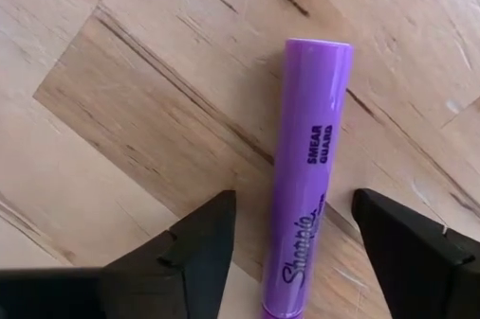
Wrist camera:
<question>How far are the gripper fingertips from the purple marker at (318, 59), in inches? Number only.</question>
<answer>2.2</answer>
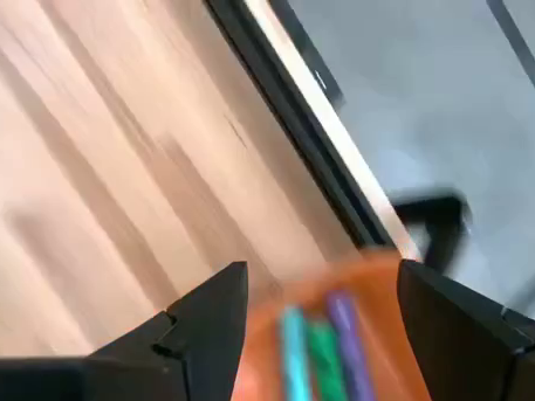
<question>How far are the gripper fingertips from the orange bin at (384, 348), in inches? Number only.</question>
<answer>7.5</answer>
